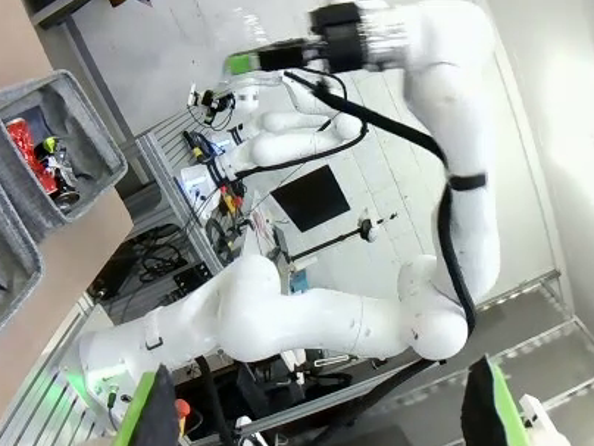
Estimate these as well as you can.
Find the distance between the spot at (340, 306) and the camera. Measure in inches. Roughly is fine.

34 inches, roughly.

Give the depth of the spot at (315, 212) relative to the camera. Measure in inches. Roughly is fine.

Roughly 120 inches from the viewpoint.

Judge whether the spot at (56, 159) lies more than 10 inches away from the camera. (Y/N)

Y

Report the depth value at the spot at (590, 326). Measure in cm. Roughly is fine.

Roughly 357 centimetres from the viewpoint.

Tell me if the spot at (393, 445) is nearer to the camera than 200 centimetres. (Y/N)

N

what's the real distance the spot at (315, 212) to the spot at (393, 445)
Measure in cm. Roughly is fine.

Looks like 161 centimetres.

